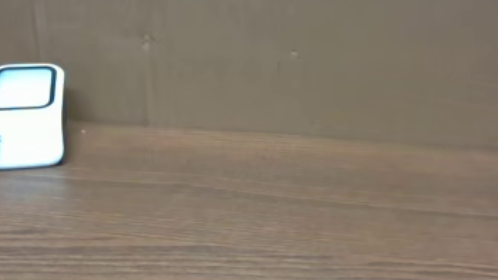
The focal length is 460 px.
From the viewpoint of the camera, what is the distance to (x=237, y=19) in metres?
0.577

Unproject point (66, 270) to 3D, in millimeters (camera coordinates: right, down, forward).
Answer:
(-149, 107, 367)

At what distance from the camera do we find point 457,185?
0.535 m

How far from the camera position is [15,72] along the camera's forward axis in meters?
0.547

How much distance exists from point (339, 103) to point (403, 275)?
27.7 centimetres

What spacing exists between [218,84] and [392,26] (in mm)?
228

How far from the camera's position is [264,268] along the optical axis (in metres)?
0.387

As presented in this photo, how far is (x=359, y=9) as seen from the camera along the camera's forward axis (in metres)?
0.562

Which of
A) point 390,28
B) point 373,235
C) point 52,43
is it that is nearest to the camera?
point 373,235

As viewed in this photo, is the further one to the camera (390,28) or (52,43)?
(52,43)

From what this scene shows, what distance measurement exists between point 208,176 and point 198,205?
62 mm

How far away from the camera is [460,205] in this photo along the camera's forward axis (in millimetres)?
496

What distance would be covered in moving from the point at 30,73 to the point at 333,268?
0.419 meters

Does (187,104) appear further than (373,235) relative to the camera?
Yes

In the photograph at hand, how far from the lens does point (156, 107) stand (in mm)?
635

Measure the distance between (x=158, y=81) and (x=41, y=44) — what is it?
16.5 centimetres

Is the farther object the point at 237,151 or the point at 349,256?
the point at 237,151

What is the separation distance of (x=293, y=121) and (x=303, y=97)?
37 millimetres

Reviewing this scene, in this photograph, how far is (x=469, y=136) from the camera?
24.47 inches

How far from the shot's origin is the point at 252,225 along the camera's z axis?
1.444ft

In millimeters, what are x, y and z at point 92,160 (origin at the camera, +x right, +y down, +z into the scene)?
(-188, 24, 542)

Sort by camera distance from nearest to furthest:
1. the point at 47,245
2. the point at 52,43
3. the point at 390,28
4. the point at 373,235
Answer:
the point at 47,245 → the point at 373,235 → the point at 390,28 → the point at 52,43

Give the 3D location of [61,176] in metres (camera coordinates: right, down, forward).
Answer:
(-0.208, 0.041, 0.503)
